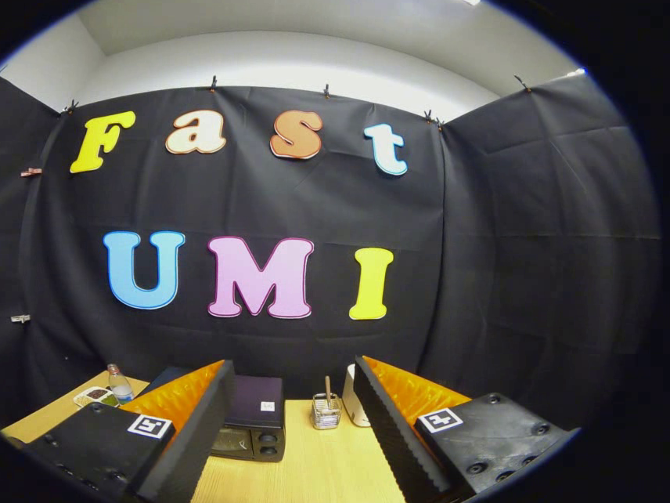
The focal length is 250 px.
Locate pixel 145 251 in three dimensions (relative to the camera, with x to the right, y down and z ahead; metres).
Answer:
(-0.658, -0.002, 0.706)

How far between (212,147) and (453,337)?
1.298m

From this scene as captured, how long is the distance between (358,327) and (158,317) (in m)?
0.747

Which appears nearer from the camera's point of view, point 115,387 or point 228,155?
point 115,387

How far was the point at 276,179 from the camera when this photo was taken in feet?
2.781

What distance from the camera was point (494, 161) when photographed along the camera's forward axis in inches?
32.09

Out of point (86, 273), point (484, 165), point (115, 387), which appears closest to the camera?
point (115, 387)

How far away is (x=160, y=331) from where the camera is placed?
0.711m

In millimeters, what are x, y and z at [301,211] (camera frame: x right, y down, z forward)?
(-114, -162, 870)

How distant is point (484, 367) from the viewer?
0.777m

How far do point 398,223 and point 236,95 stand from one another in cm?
91.3

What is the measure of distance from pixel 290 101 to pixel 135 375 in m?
1.486

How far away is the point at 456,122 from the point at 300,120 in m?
0.756

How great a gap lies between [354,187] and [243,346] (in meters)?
0.787

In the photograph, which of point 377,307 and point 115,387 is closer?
point 115,387

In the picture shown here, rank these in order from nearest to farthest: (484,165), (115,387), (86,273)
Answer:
(115,387) → (86,273) → (484,165)

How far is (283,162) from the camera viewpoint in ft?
2.808

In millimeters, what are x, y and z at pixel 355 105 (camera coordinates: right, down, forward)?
(123, -745, 948)

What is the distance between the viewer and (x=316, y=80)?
0.926 metres

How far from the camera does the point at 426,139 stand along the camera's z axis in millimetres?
1037

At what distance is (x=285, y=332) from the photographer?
843mm

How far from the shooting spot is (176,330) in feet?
2.398

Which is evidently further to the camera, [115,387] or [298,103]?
[298,103]
